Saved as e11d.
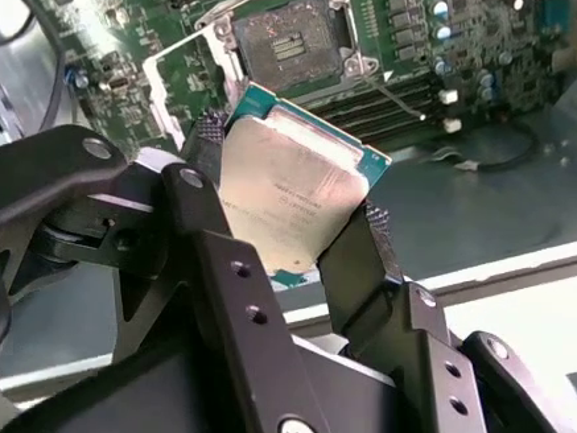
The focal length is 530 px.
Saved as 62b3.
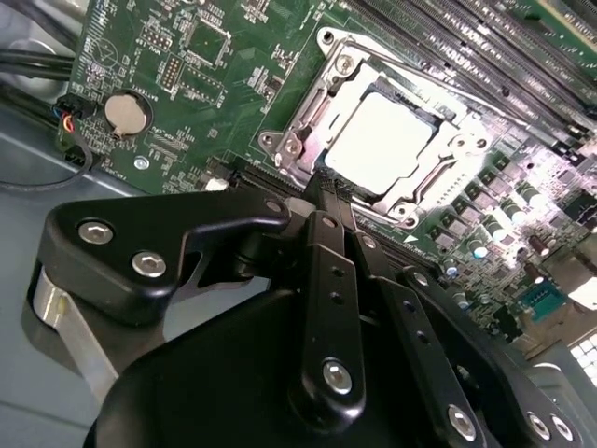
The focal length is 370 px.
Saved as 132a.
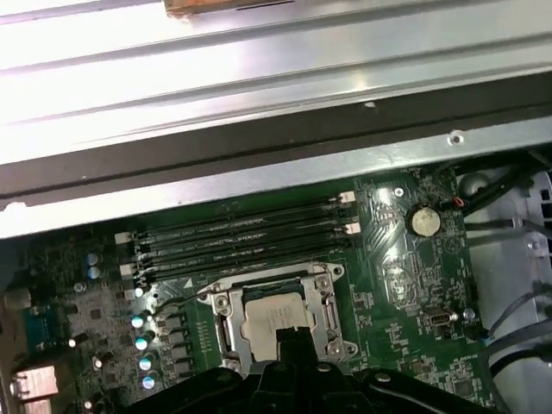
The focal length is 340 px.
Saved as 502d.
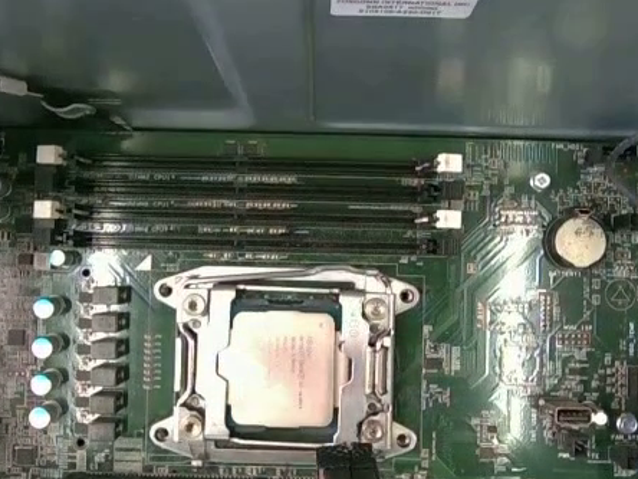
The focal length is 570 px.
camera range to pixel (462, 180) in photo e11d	32 cm
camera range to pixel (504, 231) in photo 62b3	21 cm
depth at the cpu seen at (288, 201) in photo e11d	15 cm
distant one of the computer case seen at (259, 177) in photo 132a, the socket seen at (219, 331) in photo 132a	the socket
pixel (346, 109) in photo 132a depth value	9 cm
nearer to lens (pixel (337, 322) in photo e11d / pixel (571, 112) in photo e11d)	pixel (337, 322) in photo e11d
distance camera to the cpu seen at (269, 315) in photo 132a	23 cm
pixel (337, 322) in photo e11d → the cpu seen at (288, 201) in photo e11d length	4 cm
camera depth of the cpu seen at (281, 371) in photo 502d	21 cm
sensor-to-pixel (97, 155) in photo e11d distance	10 cm
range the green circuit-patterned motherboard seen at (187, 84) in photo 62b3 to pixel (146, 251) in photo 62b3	13 cm
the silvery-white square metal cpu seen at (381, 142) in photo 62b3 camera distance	18 cm
